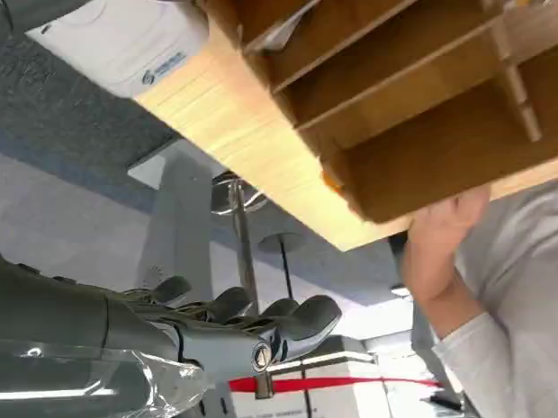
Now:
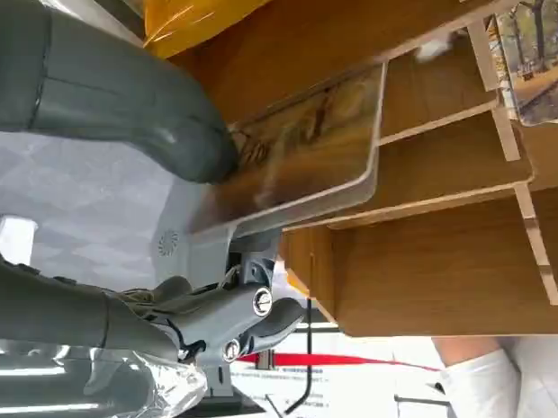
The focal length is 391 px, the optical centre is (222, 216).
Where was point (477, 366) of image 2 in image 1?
[468, 330]
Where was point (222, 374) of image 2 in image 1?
[226, 406]
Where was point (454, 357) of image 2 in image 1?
[445, 326]
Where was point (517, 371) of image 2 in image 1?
[505, 332]
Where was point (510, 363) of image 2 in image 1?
[497, 325]
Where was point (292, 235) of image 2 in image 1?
[321, 140]
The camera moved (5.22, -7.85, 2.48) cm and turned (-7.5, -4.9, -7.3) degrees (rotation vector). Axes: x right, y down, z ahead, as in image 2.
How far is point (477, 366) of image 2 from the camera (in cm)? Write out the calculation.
In image 1: (468, 330)
Lens distortion: small
Without the rotation = (468, 330) rotated by (7.5, 4.9, 7.3) degrees = (493, 314)
Shift in y = 314 - 366 = -52 px
Pixels from centre = 314 - 216 = 98 px
Depth = (focal length * move down - pixels from centre * move ahead) / shift = (391 * (-7.85) - 98 * 2.48) / (-52) = (-3069.35 - 243.04) / (-52) = -3312.39 / (-52) = 63.7 cm
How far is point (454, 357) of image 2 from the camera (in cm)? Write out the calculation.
In image 1: (445, 326)
Lens distortion: small
Without the rotation = (445, 326) rotated by (7.5, 4.9, 7.3) degrees = (470, 307)
Shift in y = 307 - 357 = -50 px
Pixels from centre = 307 - 216 = 91 px
Depth = (focal length * move down - pixels from centre * move ahead) / shift = (391 * (-7.85) - 91 * 2.48) / (-50) = (-3069.35 - 225.68) / (-50) = -3295.03 / (-50) = 65.9 cm
